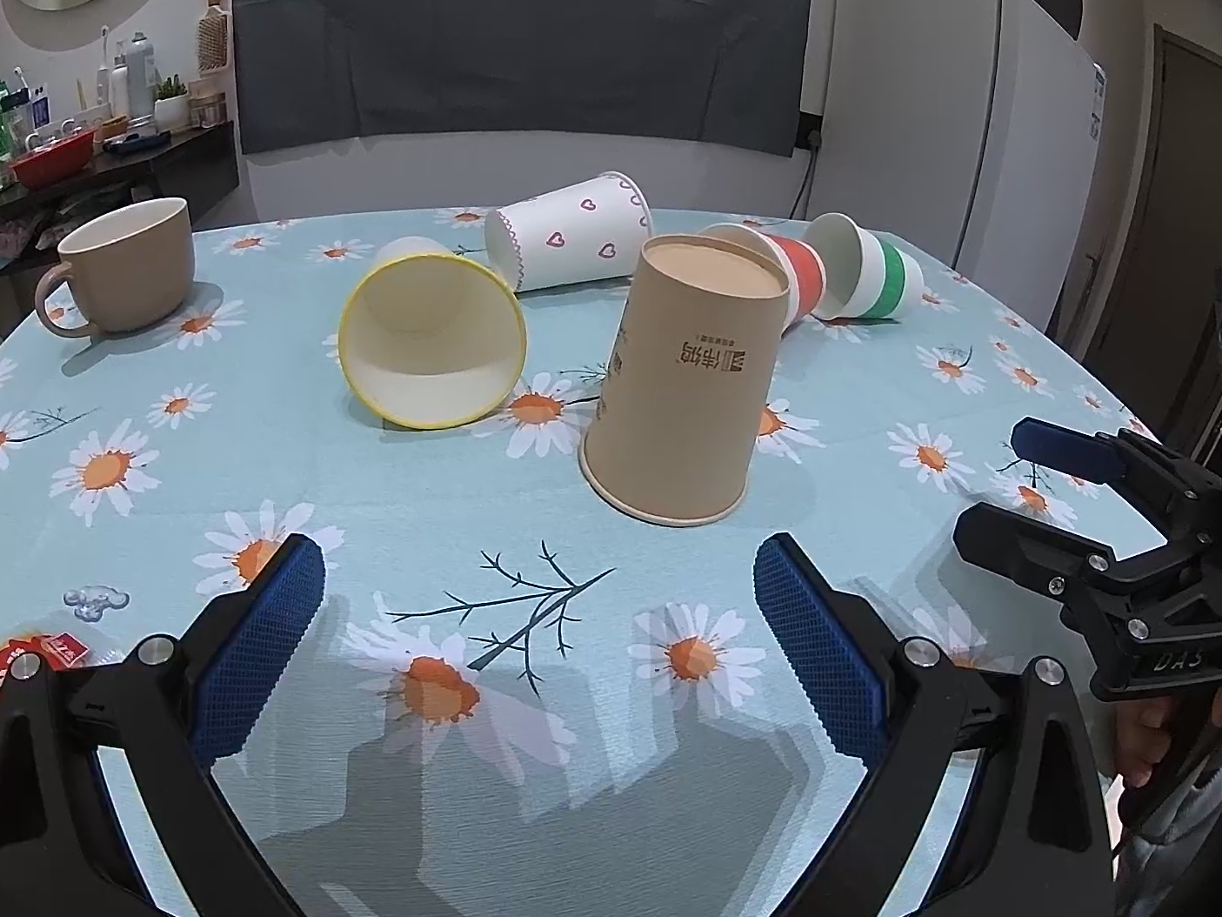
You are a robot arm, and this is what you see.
Where in the image can you see a desk?
x=364, y=545
will need to grip the brown paper cup at pixel x=684, y=378, how wide is it
Round it. Write numbers in words.
five centimetres
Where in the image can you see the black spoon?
black spoon not found
Find a tan mug and give the pixel.
x=130, y=264
Is a yellow-rimmed cup in the frame?
yes
